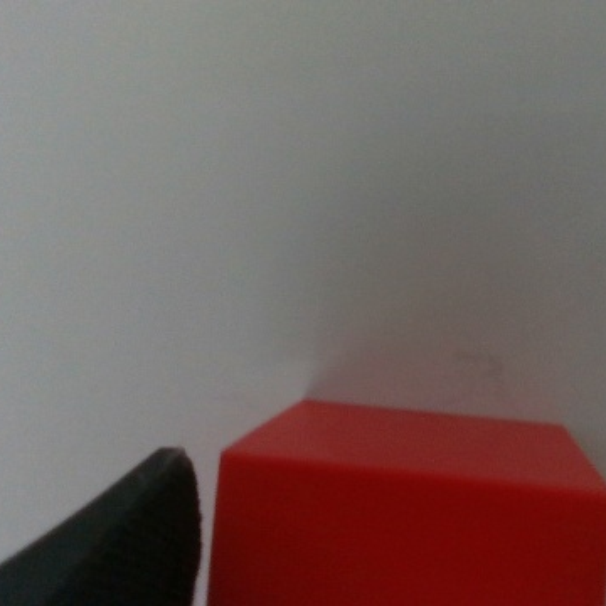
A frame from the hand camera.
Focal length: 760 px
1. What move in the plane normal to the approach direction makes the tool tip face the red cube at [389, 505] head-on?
0.4cm left, then 1.2cm up
